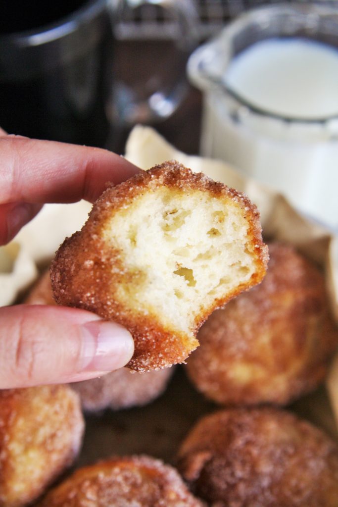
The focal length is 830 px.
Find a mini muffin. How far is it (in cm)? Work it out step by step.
Pixel: (162, 258)
Edge pixels: (63, 304), (253, 205)
Apparent span = √((253 − 63)² + (304 − 205)²) = 214 px
Real span ≈ 4.4 cm
Distance = focal length × real span / apparent span = 830 × 4.4 / 214 = 17.1 cm
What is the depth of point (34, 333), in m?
0.165
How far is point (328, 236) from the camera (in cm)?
24.7
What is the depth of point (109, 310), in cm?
17.0
